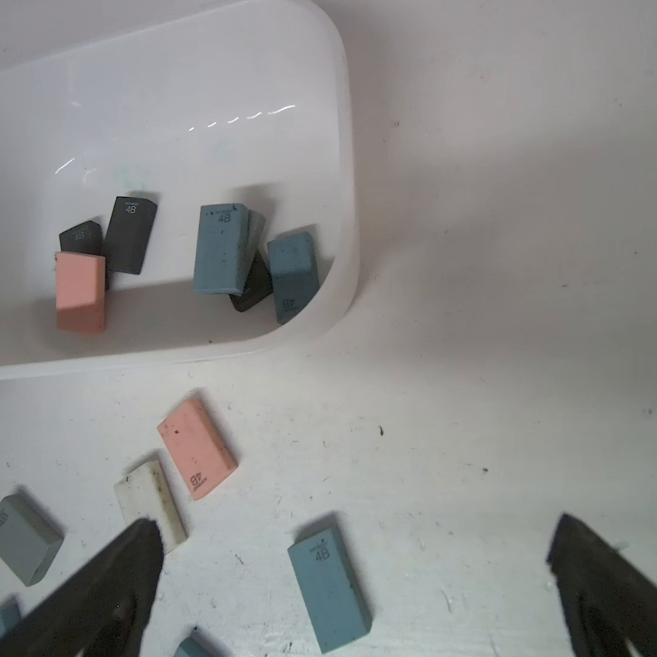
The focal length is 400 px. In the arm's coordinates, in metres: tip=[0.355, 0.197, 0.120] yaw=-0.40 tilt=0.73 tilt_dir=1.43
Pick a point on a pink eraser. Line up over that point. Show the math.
Pink eraser: pixel (198, 445)
Spot straight below the gripper: (404, 475)
Gap right in the picture ≈ -0.109 m
Gap up in the picture ≈ 0.011 m
Picture right, in the arm's axes = (cos(yaw), sin(yaw)) = (cos(-0.40), sin(-0.40)) = (0.921, -0.389)
Picture up, in the arm's axes = (-sin(yaw), cos(yaw)) = (0.389, 0.921)
Move = gap right × picture right + gap up × picture up = -0.109 × (0.921, -0.389) + 0.011 × (0.389, 0.921) = (-0.096, 0.053) m
New position = tip + move = (0.355, 0.197) + (-0.096, 0.053) = (0.259, 0.250) m
Length of the move = √((-0.096)² + 0.053²) = 0.110 m
Already lined up (within 0.02 m)? 0.110 ≥ 0.02, so no
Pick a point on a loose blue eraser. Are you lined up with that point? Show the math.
Loose blue eraser: pixel (327, 584)
Spot straight below the gripper: (404, 475)
Gap right in the picture ≈ -0.036 m
Gap up in the picture ≈ -0.046 m
Picture right, in the arm's axes = (cos(yaw), sin(yaw)) = (cos(-0.40), sin(-0.40)) = (0.921, -0.389)
Picture up, in the arm's axes = (-sin(yaw), cos(yaw)) = (0.389, 0.921)
Move = gap right × picture right + gap up × picture up = -0.036 × (0.921, -0.389) + (-0.046) × (0.389, 0.921) = (-0.051, -0.028) m
New position = tip + move = (0.355, 0.197) + (-0.051, -0.028) = (0.304, 0.169) m
Length of the move = √((-0.051)² + (-0.028)²) = 0.058 m
Lined up (within 0.02 m)? 0.058 ≥ 0.02, so no
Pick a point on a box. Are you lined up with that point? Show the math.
Box: pixel (182, 79)
Spot straight below the gripper: (404, 475)
Gap right in the picture ≈ -0.119 m
Gap up in the picture ≈ 0.200 m
Picture right, in the arm's axes = (cos(yaw), sin(yaw)) = (cos(-0.40), sin(-0.40)) = (0.921, -0.389)
Picture up, in the arm's axes = (-sin(yaw), cos(yaw)) = (0.389, 0.921)
Move = gap right × picture right + gap up × picture up = -0.119 × (0.921, -0.389) + 0.200 × (0.389, 0.921) = (-0.032, 0.230) m
New position = tip + move = (0.355, 0.197) + (-0.032, 0.230) = (0.323, 0.427) m
Length of the move = √((-0.032)² + 0.230²) = 0.232 m
Lined up (within 0.02 m)? 0.232 ≥ 0.02, so no
